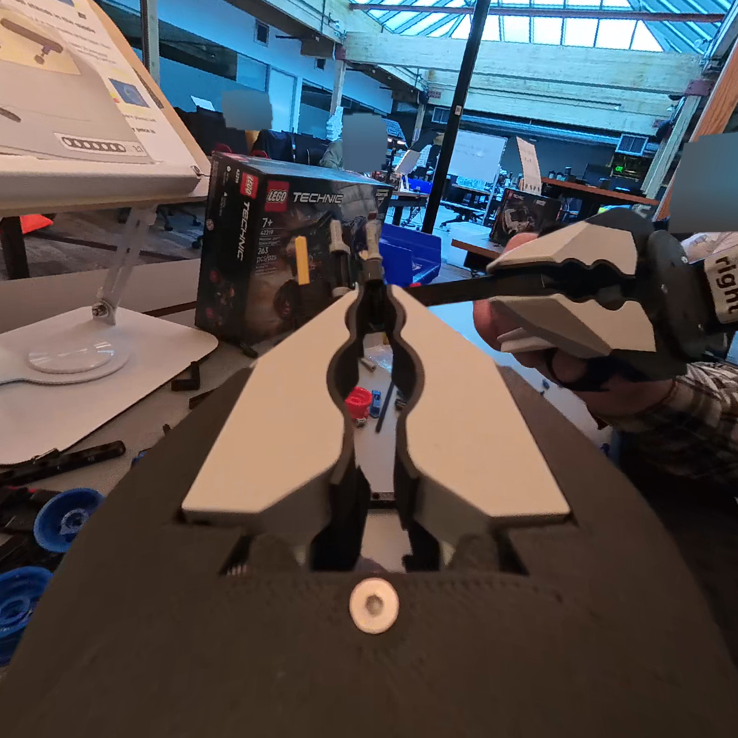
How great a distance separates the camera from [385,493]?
0.290 metres

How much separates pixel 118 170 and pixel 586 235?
1.001ft

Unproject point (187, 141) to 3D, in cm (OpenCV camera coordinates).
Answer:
(-19.0, -24.2, 39.9)

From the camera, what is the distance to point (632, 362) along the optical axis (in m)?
0.178

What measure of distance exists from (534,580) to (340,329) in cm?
7.2

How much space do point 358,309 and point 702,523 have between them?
34.8 centimetres

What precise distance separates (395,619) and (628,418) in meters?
0.328

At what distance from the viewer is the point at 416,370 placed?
9.5cm

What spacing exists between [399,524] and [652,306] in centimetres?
20.4

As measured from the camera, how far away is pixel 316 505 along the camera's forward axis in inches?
2.82

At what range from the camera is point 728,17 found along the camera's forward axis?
3638 millimetres

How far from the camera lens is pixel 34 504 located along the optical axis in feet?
0.778

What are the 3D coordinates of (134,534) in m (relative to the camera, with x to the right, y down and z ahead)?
(-0.036, 0.025, 0.064)

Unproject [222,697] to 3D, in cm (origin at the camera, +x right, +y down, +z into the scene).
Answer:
(-1.5, 3.4, 4.6)

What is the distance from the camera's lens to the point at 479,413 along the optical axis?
0.271 feet

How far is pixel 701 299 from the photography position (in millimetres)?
218

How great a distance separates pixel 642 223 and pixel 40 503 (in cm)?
37.1

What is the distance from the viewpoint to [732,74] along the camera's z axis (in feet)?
8.791
